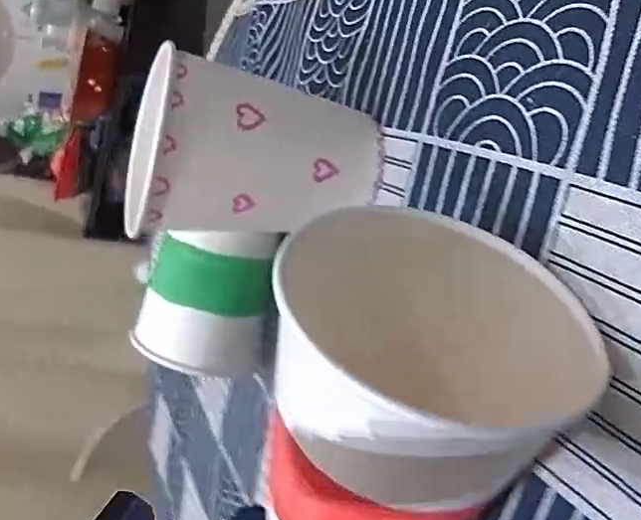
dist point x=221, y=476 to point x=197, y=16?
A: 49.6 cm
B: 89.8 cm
B
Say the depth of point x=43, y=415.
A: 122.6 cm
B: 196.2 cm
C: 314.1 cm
A
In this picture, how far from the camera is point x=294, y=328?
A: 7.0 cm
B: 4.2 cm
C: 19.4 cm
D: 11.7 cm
D
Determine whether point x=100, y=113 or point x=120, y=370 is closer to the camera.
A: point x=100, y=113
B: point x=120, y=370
A
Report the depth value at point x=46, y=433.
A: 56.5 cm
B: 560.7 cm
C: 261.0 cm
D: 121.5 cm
D
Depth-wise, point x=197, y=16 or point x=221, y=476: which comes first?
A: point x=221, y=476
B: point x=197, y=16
A
